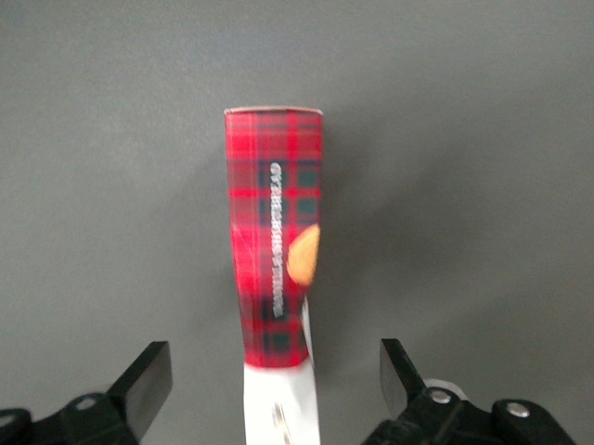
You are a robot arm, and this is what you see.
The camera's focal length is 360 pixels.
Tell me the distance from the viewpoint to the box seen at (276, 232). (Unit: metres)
The box seen at (276, 232) sits about 0.162 metres away.

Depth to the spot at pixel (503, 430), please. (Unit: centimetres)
The spot at pixel (503, 430) sits about 9.0 centimetres away.

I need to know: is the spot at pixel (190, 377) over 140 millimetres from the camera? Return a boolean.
True

